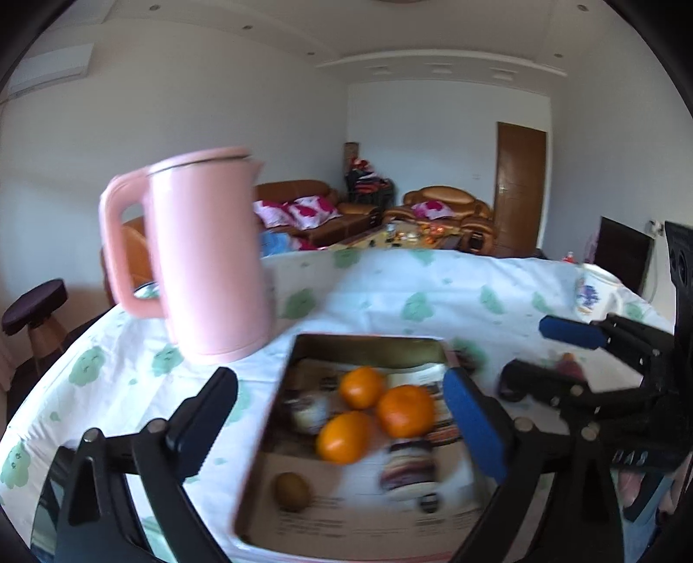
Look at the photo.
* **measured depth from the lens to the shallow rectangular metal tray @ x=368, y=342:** 0.8 feet.
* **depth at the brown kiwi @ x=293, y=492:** 0.4 feet.
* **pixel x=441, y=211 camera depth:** 10.6 feet.
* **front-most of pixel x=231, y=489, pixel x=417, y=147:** Pixel x=231, y=489.
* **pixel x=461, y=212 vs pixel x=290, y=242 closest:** Pixel x=290, y=242.
